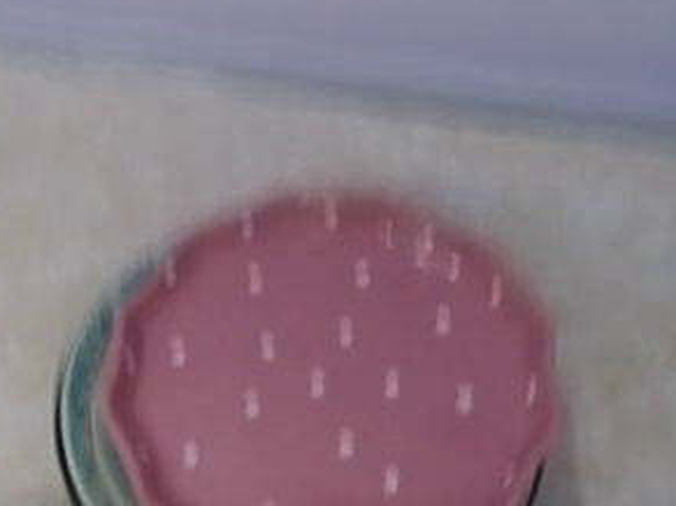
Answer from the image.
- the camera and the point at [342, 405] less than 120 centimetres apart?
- yes
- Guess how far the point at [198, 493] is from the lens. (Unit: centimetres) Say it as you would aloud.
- forty-nine centimetres
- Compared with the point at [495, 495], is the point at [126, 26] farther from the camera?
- yes
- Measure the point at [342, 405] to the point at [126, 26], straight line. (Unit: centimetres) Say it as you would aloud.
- thirty-two centimetres
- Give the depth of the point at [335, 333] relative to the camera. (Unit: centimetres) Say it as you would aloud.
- fifty-three centimetres
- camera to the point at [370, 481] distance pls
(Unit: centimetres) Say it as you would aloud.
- forty-nine centimetres
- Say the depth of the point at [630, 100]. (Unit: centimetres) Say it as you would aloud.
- seventy-two centimetres
